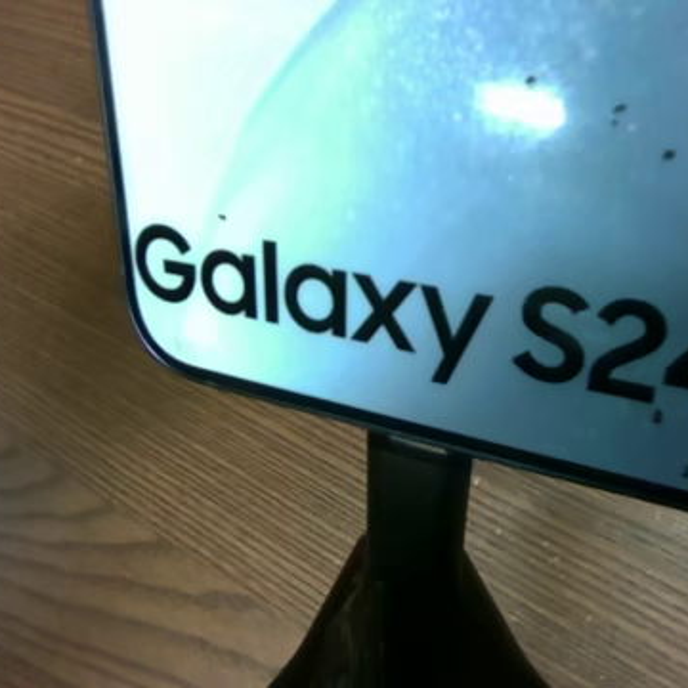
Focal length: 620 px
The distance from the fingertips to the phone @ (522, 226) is 61 mm.
